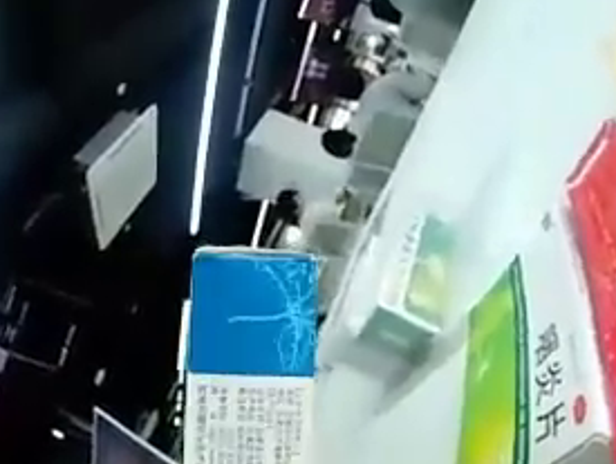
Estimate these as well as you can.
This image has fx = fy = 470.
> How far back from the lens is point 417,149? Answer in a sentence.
I'd estimate 1.01 meters.
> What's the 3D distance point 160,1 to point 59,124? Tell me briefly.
Roughly 1.28 meters.
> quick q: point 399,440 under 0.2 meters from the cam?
No.
